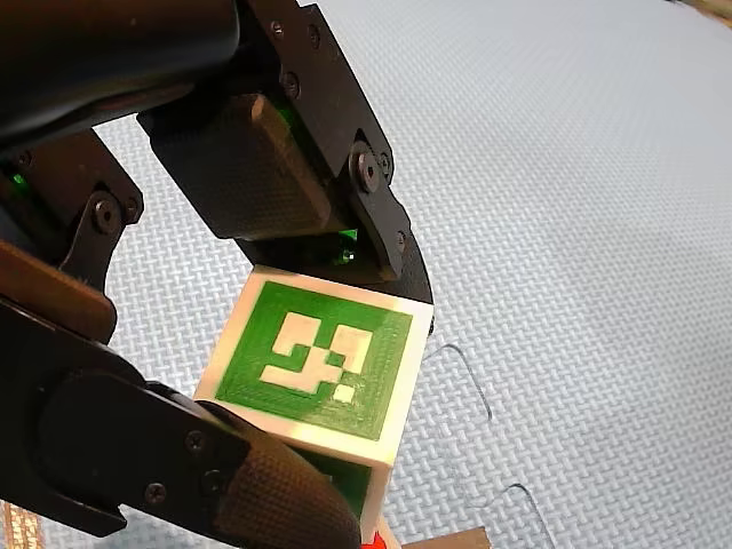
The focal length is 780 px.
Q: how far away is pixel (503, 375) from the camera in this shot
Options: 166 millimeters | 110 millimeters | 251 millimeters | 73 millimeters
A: 251 millimeters
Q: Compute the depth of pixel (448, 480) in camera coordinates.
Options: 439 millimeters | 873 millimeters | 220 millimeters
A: 220 millimeters
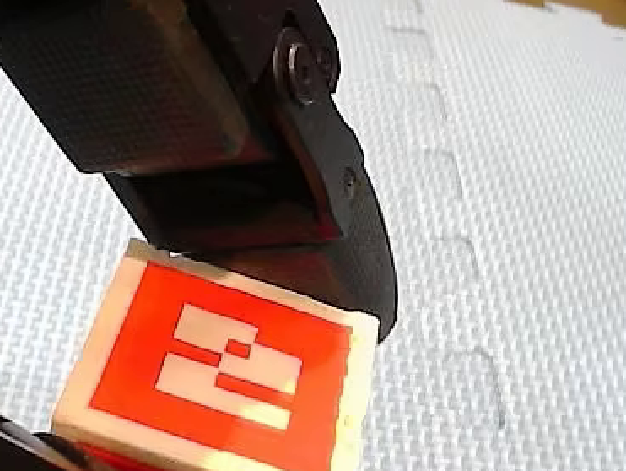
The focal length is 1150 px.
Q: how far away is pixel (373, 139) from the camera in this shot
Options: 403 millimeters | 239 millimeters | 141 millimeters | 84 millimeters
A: 403 millimeters
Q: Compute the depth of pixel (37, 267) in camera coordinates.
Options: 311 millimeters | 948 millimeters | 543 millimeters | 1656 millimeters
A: 311 millimeters
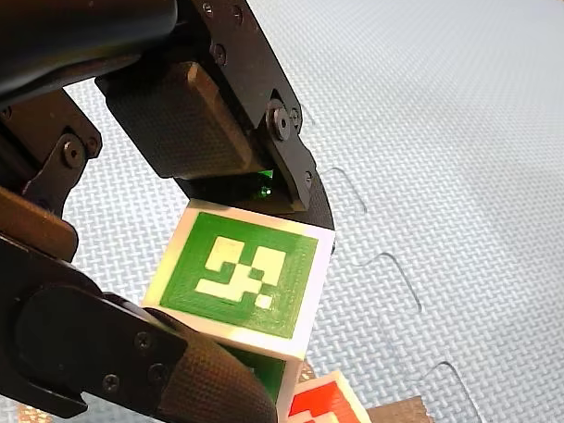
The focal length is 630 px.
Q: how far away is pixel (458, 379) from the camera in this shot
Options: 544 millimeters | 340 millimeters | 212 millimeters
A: 212 millimeters
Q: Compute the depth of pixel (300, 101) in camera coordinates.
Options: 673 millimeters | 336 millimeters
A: 336 millimeters
